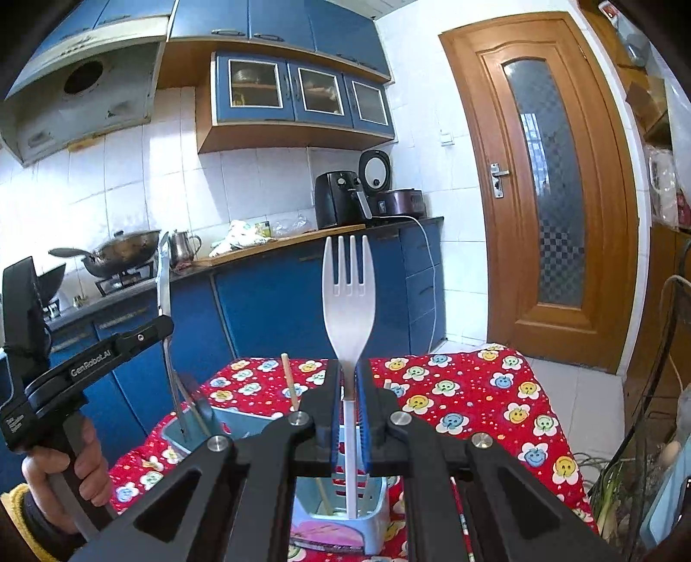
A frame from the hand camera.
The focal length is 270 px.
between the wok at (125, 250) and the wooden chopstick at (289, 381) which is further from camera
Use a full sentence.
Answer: Of the wok at (125, 250) and the wooden chopstick at (289, 381), the more remote from the camera is the wok.
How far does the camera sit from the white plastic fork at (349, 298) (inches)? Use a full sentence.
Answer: The white plastic fork at (349, 298) has a depth from the camera of 5.2 inches.
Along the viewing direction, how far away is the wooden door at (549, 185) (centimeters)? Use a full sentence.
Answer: The wooden door at (549, 185) is at a depth of 89.2 centimeters.
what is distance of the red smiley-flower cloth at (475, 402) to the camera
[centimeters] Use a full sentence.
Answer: The camera is separated from the red smiley-flower cloth at (475, 402) by 30.2 centimeters.
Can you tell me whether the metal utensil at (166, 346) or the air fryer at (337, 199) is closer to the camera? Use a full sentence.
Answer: Between the metal utensil at (166, 346) and the air fryer at (337, 199), the one that comes first in depth is the metal utensil.
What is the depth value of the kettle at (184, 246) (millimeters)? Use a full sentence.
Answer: Relative to the camera, the kettle at (184, 246) sits at a depth of 932 millimeters.
